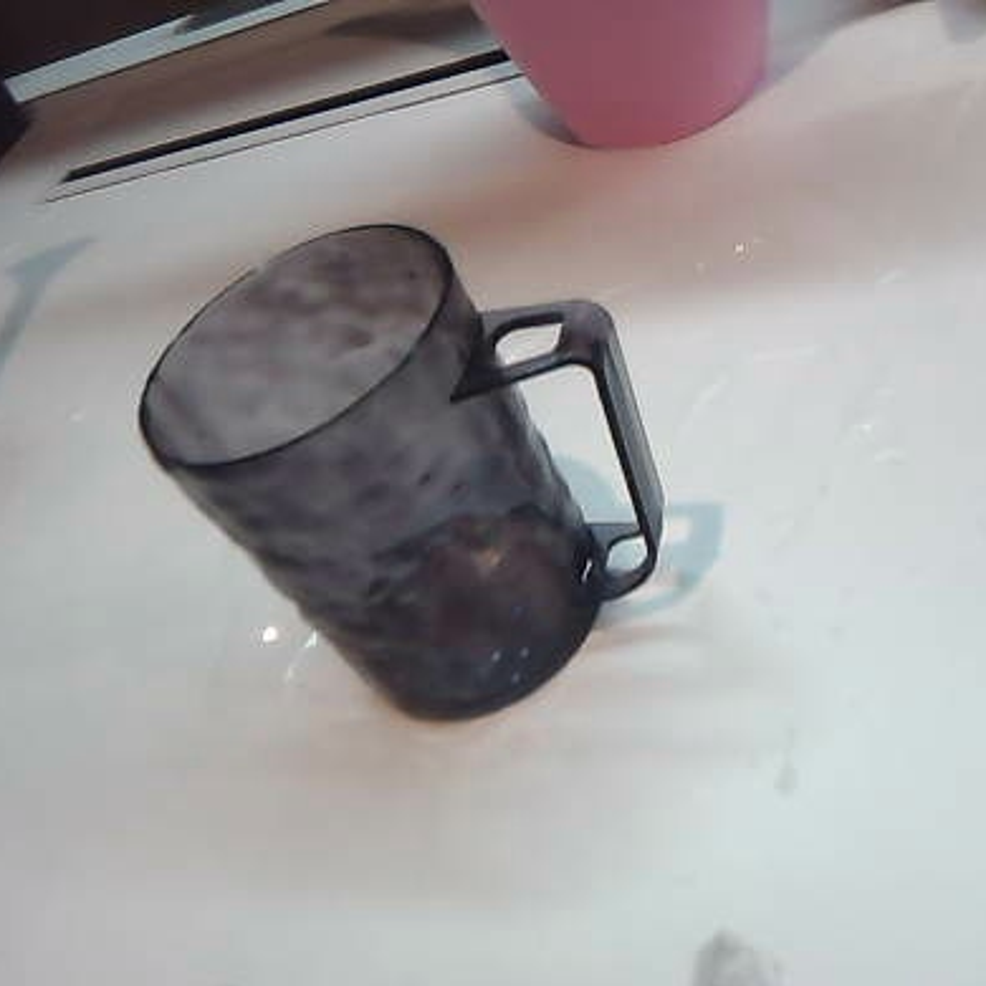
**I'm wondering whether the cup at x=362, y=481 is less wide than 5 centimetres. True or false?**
False

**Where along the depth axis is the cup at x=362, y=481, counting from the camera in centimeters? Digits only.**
23.5

